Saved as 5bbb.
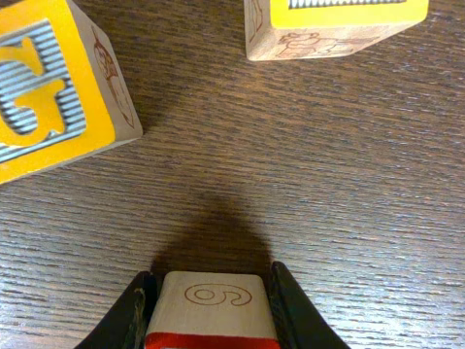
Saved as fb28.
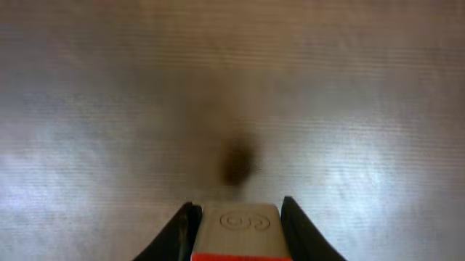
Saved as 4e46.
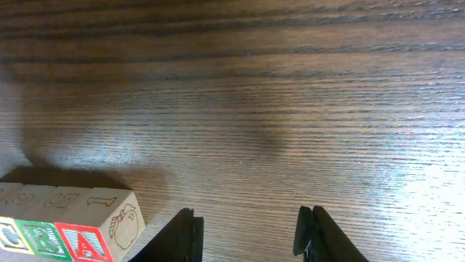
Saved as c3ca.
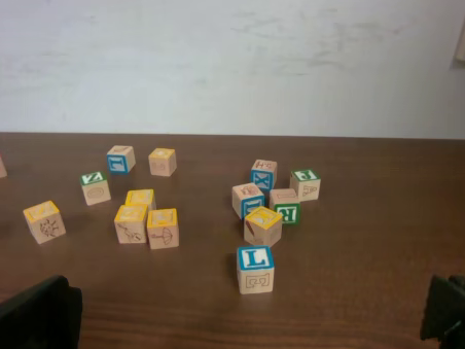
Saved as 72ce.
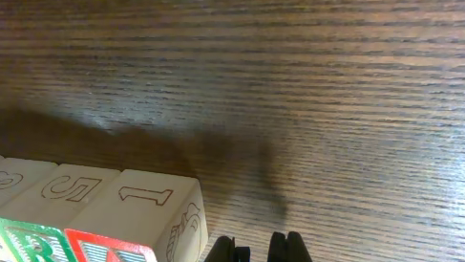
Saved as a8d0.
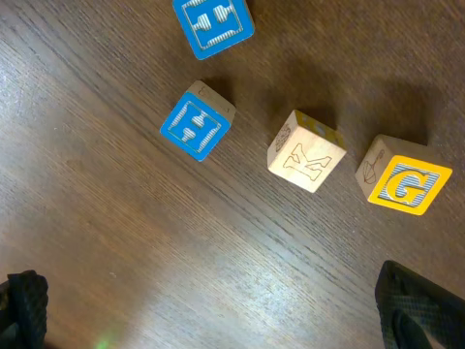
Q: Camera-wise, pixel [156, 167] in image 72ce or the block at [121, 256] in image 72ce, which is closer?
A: That would be the block at [121, 256] in image 72ce.
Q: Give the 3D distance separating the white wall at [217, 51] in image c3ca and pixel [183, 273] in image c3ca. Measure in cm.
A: Best guess: 38.0cm.
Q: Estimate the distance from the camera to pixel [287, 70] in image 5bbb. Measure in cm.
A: 9.3cm.
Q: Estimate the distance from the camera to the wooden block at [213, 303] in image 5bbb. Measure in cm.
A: Roughly 8.1cm.
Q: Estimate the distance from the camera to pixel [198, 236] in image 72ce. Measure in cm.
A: Close to 10.7cm.
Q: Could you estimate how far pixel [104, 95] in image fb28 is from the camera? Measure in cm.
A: Its depth is about 9.4cm.
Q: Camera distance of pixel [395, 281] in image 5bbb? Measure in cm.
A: The camera is 10.6cm from pixel [395, 281] in image 5bbb.
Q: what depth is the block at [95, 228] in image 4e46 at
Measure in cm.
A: 12.9cm.
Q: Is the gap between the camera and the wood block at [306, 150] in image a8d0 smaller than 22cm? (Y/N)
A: Y
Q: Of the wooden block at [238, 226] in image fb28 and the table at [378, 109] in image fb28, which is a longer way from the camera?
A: The table is deeper.
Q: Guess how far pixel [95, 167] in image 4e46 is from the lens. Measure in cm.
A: It's about 15.4cm away.
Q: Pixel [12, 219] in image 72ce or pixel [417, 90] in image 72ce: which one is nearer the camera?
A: I'd say pixel [417, 90] in image 72ce.
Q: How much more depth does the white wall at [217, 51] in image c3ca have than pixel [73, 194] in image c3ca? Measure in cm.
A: The white wall at [217, 51] in image c3ca is farther by 10.2cm.
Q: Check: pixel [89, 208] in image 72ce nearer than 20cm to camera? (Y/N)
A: Y
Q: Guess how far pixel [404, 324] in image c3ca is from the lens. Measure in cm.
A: Roughly 27.7cm from the viewpoint.
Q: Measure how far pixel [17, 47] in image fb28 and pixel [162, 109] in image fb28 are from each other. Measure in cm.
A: 5.6cm or so.
